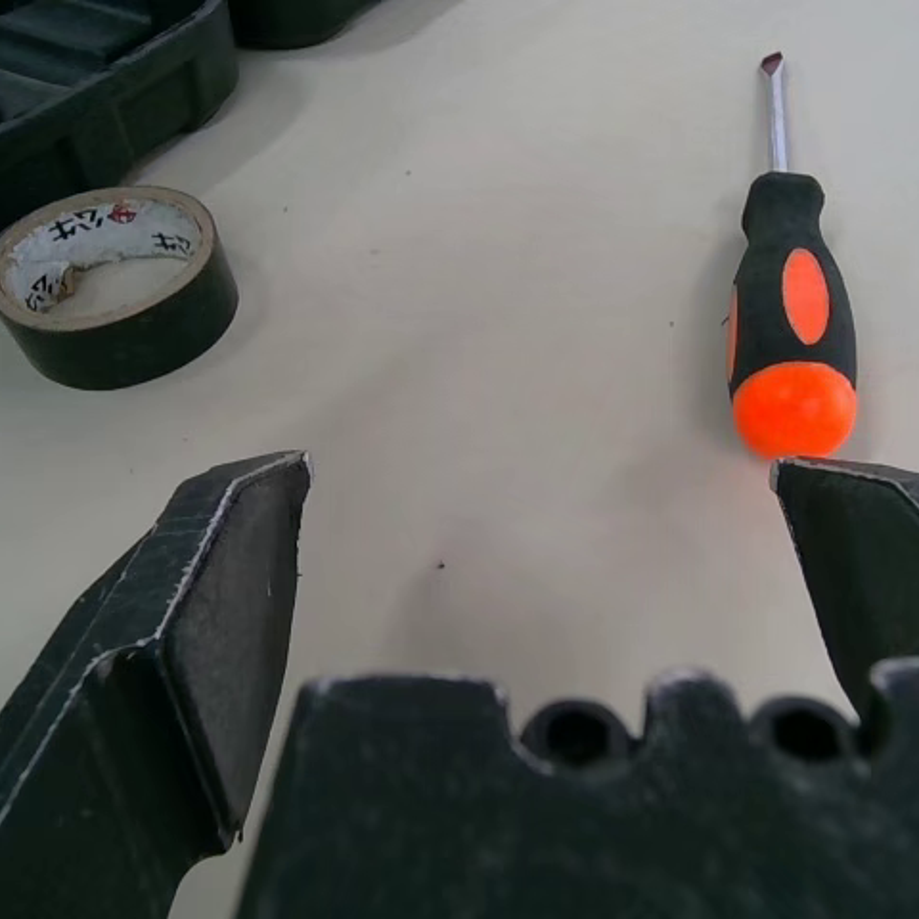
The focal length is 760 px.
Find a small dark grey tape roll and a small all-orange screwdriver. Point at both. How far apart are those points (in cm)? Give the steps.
Small dark grey tape roll: pixel (134, 343), depth ≈ 15.9 cm
Small all-orange screwdriver: pixel (791, 314), depth ≈ 14.7 cm
Gap across the image ≈ 13.4 cm
Depth gap = 15.9 - 14.7 = 1.2 cm
Distance = √(gap across the image² + depth gap²) = √(13.4² + 1.2²) = 13.5 cm
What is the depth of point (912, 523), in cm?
7.3
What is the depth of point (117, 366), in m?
0.161
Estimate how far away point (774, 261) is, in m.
0.161
